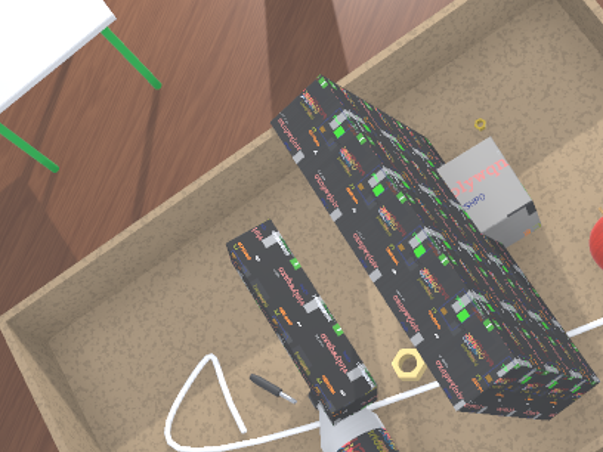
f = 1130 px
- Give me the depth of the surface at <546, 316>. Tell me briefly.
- The surface at <546, 316> is at a depth of 0.921m.
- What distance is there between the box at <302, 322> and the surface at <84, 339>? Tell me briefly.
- A straight line from the box at <302, 322> to the surface at <84, 339> would be 0.272m long.
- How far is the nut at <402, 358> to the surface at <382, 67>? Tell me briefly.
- The distance of the nut at <402, 358> from the surface at <382, 67> is about 0.262m.
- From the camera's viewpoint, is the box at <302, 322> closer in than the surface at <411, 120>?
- Yes.
